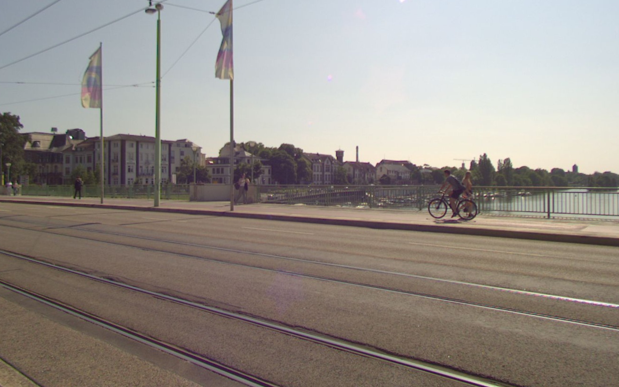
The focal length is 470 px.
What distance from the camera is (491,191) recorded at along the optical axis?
749 inches

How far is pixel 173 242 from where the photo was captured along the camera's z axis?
10.7 metres

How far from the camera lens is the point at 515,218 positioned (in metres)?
17.1

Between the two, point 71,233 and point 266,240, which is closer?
point 266,240

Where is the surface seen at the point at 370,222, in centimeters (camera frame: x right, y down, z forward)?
(208, 96, 1643)

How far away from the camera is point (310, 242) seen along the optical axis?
11691mm

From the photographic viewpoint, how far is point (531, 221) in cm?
1633

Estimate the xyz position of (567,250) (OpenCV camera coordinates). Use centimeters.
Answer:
(582, 125, 1110)

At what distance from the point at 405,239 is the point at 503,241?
99.5 inches

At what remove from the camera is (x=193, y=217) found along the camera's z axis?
20941 millimetres

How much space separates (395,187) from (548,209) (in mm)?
6197

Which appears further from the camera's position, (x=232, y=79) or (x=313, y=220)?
(x=232, y=79)

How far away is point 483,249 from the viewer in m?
11.1

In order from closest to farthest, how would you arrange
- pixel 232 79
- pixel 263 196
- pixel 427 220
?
pixel 427 220
pixel 232 79
pixel 263 196

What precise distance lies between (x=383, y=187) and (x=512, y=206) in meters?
5.52

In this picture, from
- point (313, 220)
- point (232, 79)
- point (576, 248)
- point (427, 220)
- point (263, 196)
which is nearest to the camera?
point (576, 248)

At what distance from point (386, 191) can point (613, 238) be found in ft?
34.8

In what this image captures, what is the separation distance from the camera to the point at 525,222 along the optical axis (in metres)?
16.0

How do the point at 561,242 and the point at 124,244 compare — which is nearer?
the point at 124,244

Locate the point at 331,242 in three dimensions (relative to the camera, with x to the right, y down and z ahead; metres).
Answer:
(0.55, 1.20, 12.01)

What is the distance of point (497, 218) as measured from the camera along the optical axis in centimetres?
1747

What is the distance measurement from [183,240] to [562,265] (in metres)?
7.85

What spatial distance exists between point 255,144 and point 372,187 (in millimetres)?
8069
